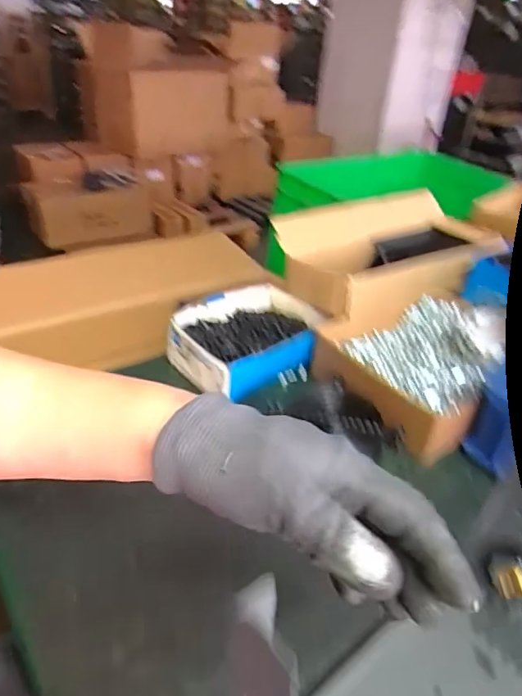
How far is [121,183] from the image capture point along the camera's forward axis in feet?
7.523

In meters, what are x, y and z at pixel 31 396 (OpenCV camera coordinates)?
(-0.124, 0.026, 0.269)

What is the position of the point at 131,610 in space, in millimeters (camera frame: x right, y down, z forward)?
(-82, 166, 316)

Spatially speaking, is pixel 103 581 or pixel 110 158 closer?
pixel 103 581

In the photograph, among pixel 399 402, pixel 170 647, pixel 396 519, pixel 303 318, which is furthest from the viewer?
pixel 303 318

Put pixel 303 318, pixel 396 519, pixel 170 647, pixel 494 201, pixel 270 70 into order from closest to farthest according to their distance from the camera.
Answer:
pixel 396 519, pixel 170 647, pixel 303 318, pixel 494 201, pixel 270 70

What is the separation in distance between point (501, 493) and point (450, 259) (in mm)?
375

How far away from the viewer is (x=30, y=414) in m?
0.266

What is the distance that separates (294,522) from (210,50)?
2656 millimetres

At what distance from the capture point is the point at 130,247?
3.386ft

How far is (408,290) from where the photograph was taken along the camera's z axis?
591 millimetres

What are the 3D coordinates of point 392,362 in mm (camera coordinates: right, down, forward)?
(143, 16, 544)

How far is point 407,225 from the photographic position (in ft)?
2.326

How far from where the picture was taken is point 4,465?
28.3 centimetres

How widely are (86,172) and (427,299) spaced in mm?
2101

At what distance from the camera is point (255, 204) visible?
2788mm

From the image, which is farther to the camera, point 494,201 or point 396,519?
point 494,201

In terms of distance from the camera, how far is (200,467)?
21.9cm

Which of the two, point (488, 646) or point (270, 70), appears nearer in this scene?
point (488, 646)

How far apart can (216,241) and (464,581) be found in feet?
3.012

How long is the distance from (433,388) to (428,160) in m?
1.031

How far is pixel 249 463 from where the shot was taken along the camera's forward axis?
216 mm

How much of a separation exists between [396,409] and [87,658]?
29.9 cm
